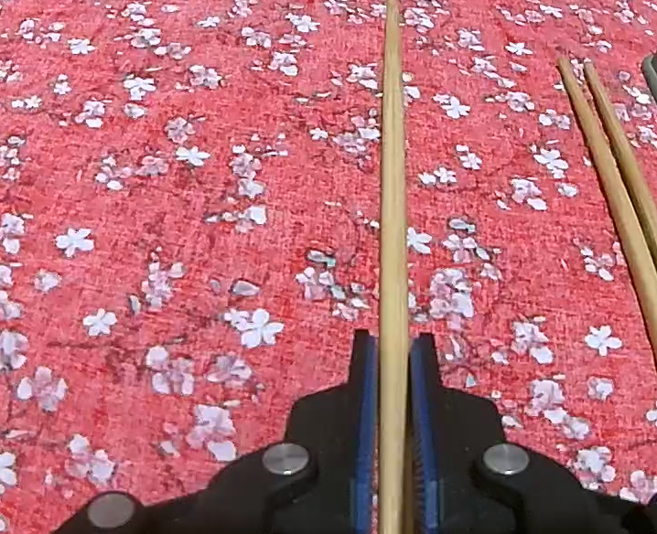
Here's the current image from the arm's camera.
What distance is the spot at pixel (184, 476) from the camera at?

0.112 meters

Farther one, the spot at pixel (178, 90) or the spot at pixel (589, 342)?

the spot at pixel (178, 90)

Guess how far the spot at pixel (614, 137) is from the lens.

0.182 meters

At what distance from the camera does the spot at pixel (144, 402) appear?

0.120 meters

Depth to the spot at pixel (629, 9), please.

0.245 meters

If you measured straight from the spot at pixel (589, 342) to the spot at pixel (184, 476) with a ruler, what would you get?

0.106 meters

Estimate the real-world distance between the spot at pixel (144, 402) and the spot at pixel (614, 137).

0.176 meters

